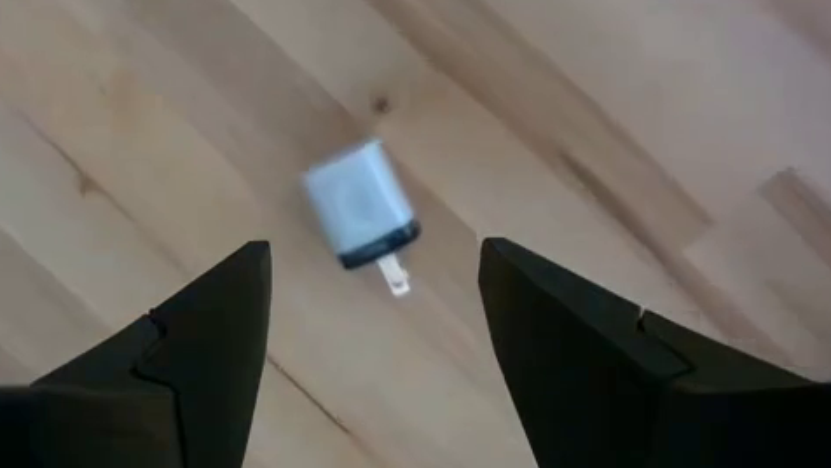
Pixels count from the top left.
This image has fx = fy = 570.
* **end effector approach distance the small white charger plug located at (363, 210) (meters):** 0.07
